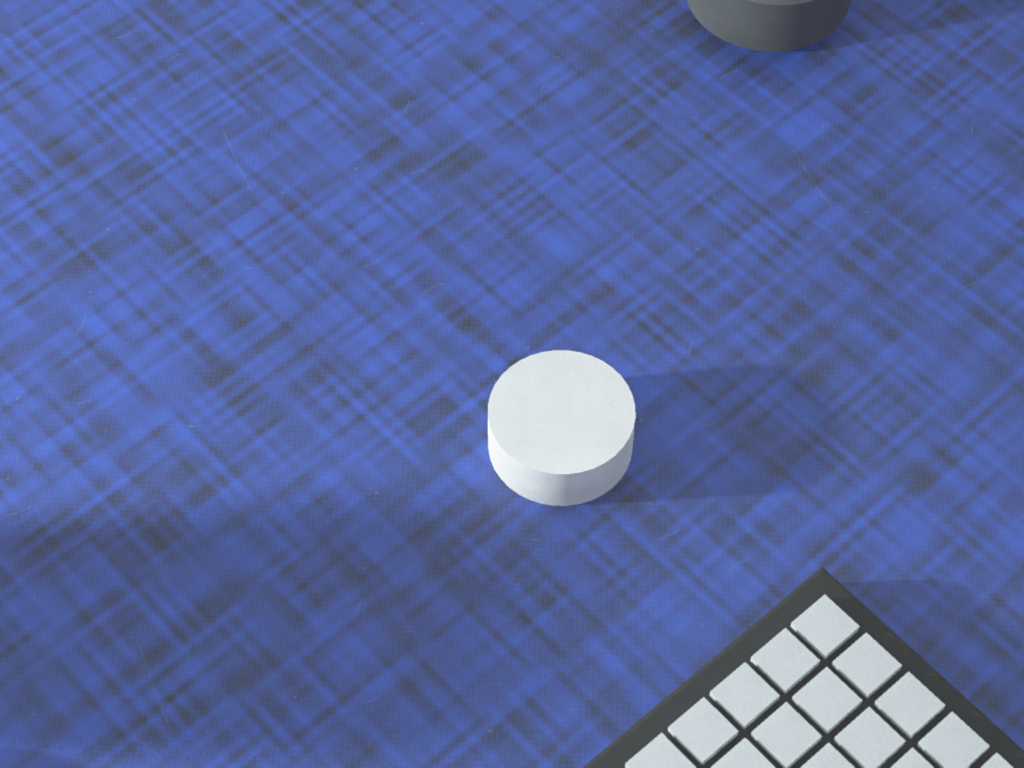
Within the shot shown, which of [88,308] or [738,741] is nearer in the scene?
[738,741]

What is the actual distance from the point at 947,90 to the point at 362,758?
1.222 feet

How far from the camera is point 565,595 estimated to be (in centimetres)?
68.9

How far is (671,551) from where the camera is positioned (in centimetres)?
69.8

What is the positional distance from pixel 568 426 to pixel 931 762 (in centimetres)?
16.9

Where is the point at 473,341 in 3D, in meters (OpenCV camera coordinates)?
(-0.015, -0.016, 0.749)

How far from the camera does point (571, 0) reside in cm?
84.8

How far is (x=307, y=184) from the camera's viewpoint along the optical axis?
2.597 feet

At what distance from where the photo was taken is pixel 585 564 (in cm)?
69.6

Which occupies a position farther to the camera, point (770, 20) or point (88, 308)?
point (770, 20)

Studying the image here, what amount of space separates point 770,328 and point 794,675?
153mm

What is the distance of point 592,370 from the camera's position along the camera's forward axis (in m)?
0.715

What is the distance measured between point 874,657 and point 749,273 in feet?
0.573

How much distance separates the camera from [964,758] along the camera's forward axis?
0.637m

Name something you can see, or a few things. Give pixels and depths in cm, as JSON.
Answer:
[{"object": "cap", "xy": [561, 427], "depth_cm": 70.1}]

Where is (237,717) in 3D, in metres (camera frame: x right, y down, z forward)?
(-0.092, 0.111, 0.664)

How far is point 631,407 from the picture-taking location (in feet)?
2.315

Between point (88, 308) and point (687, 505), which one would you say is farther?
point (88, 308)
